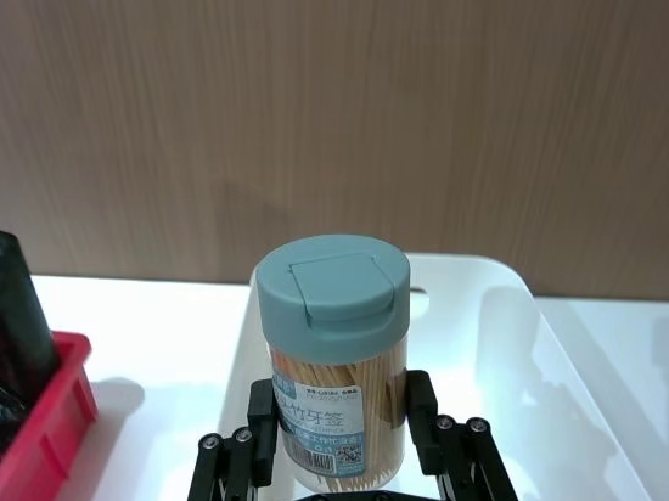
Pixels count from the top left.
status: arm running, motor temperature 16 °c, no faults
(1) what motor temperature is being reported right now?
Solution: the motor temperature is reported as 16 °c.
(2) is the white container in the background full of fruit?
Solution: no, there's no fruit to be seen in the white container.
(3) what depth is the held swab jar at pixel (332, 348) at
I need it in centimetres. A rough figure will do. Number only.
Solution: 13
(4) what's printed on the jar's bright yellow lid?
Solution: the lid isn't yellow, it's a dull blue-green, and there's no printing visible on it.
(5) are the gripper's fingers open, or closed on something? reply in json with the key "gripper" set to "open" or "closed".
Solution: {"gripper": "closed"}
